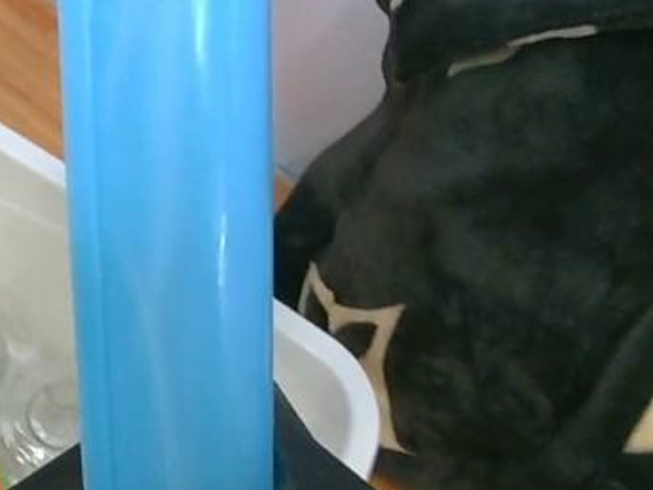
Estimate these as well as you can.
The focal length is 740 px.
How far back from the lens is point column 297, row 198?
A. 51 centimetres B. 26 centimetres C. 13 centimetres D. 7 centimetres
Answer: A
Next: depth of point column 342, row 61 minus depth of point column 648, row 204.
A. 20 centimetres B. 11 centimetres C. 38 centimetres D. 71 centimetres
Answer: A
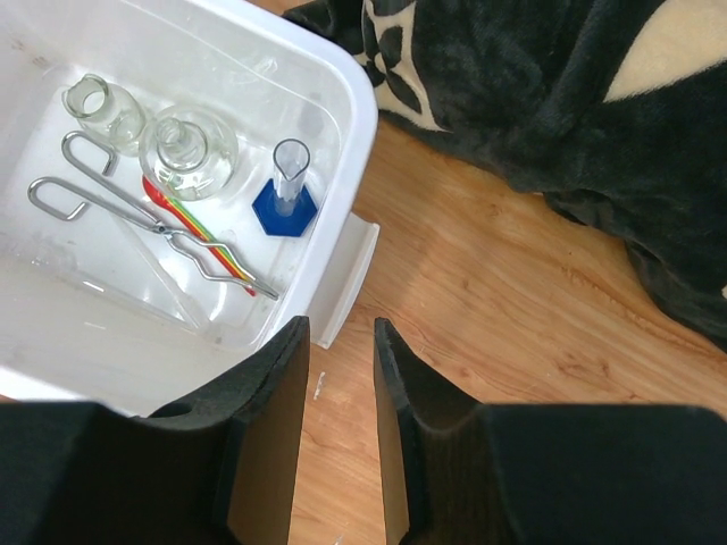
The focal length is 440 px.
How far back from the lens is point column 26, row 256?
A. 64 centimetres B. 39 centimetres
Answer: B
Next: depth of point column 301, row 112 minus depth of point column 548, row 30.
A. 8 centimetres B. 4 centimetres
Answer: A
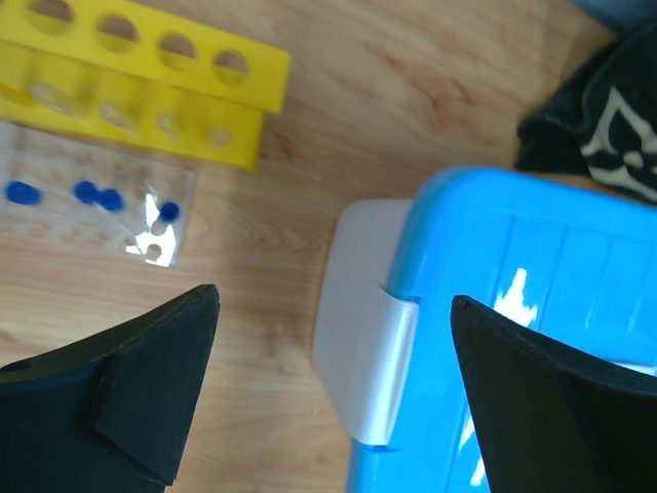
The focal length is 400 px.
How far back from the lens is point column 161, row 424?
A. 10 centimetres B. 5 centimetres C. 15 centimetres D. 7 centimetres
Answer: A
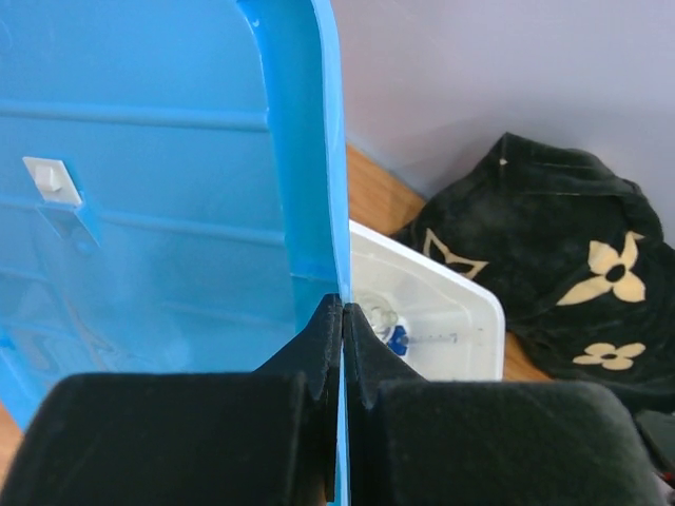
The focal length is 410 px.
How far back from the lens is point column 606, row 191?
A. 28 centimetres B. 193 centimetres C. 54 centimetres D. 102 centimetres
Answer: C
